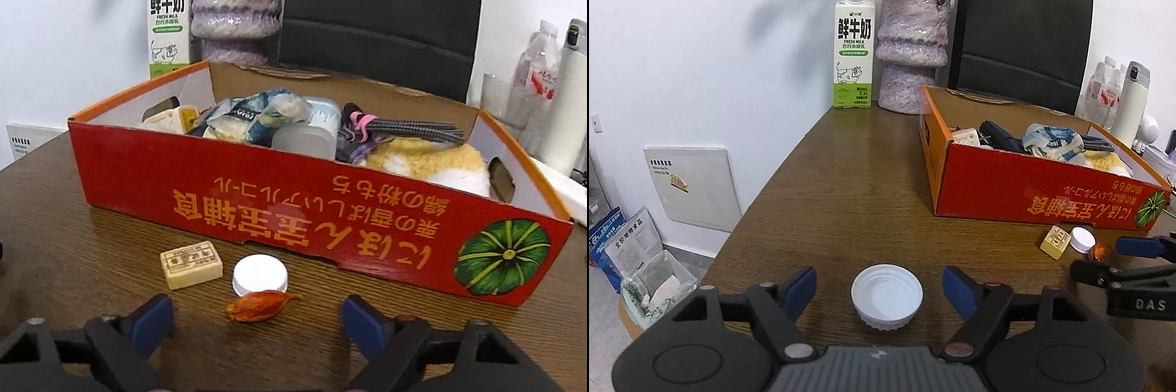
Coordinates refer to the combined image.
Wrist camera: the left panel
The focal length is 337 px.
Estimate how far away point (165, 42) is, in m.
0.466
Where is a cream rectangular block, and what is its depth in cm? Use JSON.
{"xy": [192, 264], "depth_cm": 17.8}
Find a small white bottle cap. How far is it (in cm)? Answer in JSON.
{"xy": [260, 275], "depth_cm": 17.8}
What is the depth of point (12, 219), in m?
0.223
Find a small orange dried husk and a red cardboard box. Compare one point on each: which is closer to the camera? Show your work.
Small orange dried husk: at (259, 304), depth ≈ 15.6 cm
Red cardboard box: at (305, 229), depth ≈ 18.3 cm
Compare the depths: 15.6 < 18.3
Closer: small orange dried husk
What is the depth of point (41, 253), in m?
0.194
